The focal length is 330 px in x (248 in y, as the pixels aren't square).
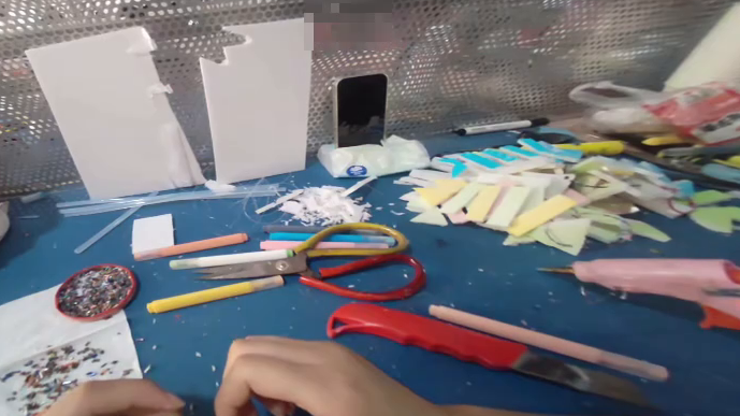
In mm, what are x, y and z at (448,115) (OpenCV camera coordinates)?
(120, -205, 650)

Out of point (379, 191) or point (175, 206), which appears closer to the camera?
point (175, 206)

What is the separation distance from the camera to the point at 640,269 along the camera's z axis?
358 millimetres

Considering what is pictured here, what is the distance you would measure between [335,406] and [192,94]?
426 millimetres

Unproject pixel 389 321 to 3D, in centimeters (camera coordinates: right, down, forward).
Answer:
(1.0, 11.2, 29.2)

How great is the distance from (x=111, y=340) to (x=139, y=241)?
13.6cm

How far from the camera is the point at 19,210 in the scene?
0.314 m

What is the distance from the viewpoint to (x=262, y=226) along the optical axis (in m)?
0.369

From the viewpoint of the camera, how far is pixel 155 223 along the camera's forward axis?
0.342 m

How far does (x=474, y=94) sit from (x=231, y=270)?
58.5 centimetres

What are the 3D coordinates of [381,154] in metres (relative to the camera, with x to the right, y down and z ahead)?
(0.015, -0.098, 0.505)

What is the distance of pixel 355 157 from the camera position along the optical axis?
19.35 inches

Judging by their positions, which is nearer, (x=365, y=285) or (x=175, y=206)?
(x=365, y=285)

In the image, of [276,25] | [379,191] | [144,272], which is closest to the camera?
[144,272]

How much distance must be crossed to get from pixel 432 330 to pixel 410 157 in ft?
0.994

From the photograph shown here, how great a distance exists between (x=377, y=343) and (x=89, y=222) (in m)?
0.348

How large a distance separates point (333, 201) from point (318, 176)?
8.0 cm

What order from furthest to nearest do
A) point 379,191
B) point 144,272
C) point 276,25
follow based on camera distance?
1. point 379,191
2. point 276,25
3. point 144,272

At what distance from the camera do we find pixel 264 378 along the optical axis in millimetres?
166

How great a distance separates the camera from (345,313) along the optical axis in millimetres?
293

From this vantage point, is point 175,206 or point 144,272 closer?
point 144,272

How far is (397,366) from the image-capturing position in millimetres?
277

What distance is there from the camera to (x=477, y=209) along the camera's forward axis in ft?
1.384
